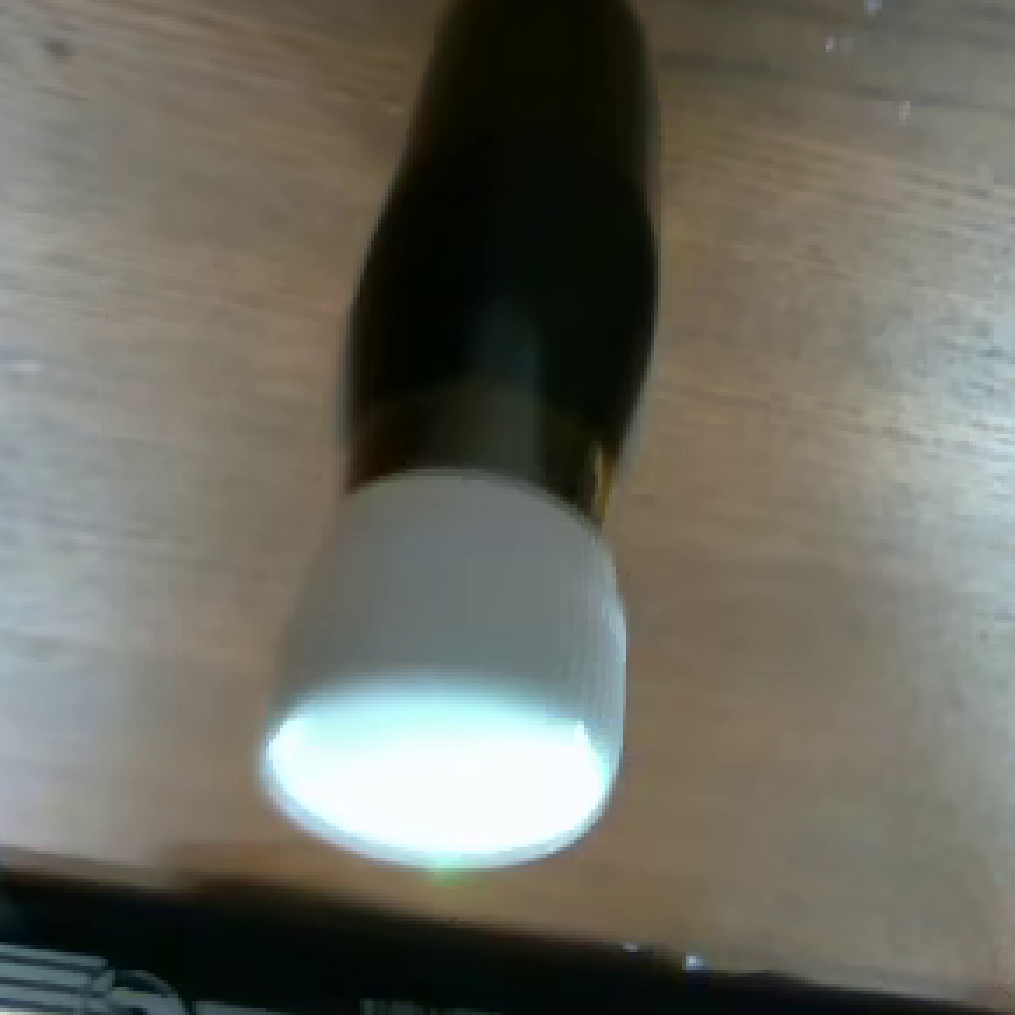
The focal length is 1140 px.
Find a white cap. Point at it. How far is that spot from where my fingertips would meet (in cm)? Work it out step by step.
Where the fingertips would meet: at (538, 802), depth ≈ 9.5 cm
White cap: at (442, 750), depth ≈ 8.9 cm
Forward = object depth - fingertip depth = 8.9 - 9.5 = -0.6 cm
Right of the fingertips ≈ -0.7 cm
Down from the fingertips ≈ -0.6 cm
Distance = sqrt(forward^2 + right^2 + down^2) = sqrt((-0.6)^2 + (-0.7)^2 + (-0.6)^2) = 1.1 cm
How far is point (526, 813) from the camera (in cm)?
9.4
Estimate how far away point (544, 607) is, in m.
0.091
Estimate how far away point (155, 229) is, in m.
0.196
